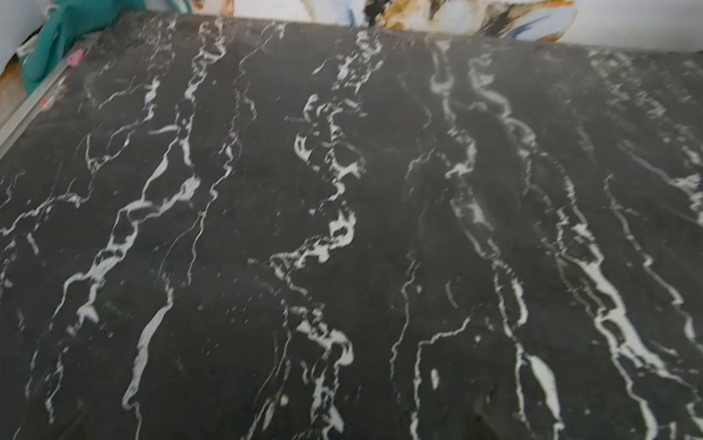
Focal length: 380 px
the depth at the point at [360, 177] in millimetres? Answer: 270 millimeters
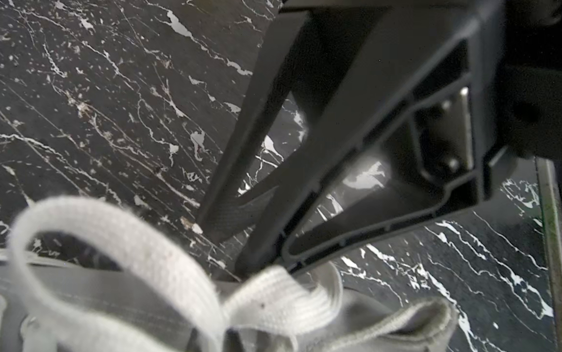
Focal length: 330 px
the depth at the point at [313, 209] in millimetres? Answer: 105 millimeters
